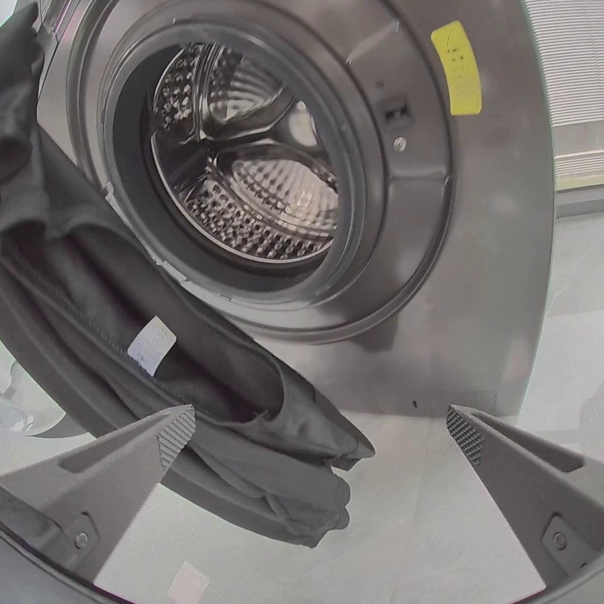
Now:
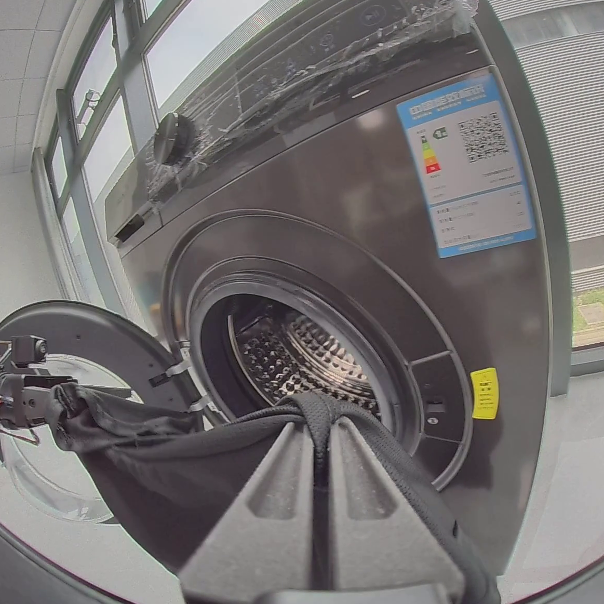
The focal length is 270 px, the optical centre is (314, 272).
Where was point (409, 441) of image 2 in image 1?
[377, 195]
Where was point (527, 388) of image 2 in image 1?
[513, 55]
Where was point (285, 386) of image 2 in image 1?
[237, 226]
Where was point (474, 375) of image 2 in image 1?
[436, 38]
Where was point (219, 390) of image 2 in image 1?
[155, 232]
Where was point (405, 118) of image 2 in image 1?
out of view
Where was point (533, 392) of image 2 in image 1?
[522, 64]
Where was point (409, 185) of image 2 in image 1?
out of view
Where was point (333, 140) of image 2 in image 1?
out of view
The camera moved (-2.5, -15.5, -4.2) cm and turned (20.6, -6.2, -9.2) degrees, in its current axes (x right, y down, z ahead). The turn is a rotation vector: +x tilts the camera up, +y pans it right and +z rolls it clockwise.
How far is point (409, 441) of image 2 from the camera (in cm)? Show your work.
In image 1: (377, 195)
Lens distortion: too large to triangulate
Depth by eye ≈ 25.1 cm
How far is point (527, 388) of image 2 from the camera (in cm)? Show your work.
In image 1: (513, 55)
Lens distortion: too large to triangulate
Depth by eye ≈ 17.1 cm
